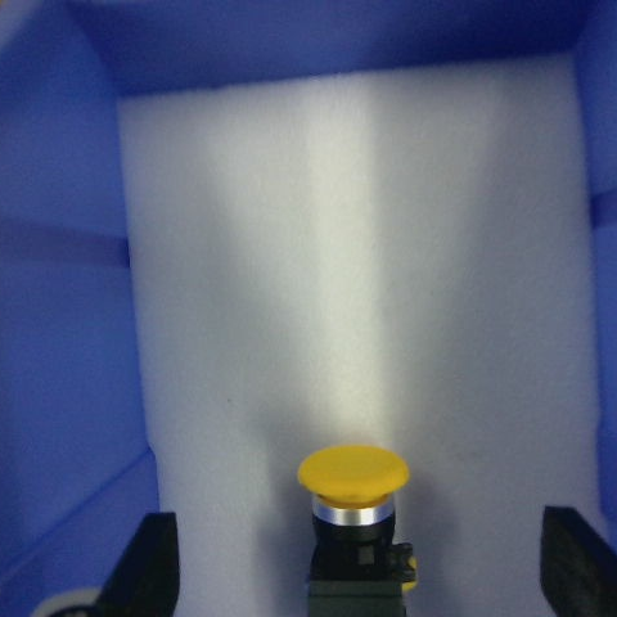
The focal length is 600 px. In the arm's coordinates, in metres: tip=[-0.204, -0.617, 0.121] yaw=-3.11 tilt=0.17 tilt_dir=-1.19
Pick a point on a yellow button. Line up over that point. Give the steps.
Yellow button: at (354, 476)
Where the gripper would land: (355, 464)
Error right in the image ~ 0.000 m
Error up in the image ~ -0.004 m
Image right, in the arm's axes = (cos(yaw), sin(yaw)) = (cos(-3.11), sin(-3.11)) = (-1.000, -0.032)
Image up, in the arm's axes = (-sin(yaw), cos(yaw)) = (0.032, -1.000)
Move = error right * image right + error up * image up = 0.000 * (-1.000, -0.032) + (-0.004) * (0.032, -1.000) = (0.000, 0.004) m
New position = tip + move = (-0.204, -0.617) + (0.000, 0.004) = (-0.204, -0.613) m
Distance to move = sqrt(0.000**2 + 0.004**2) = 0.004 m
Already lined up (within 0.02 m)? 0.004 < 0.02, so yes
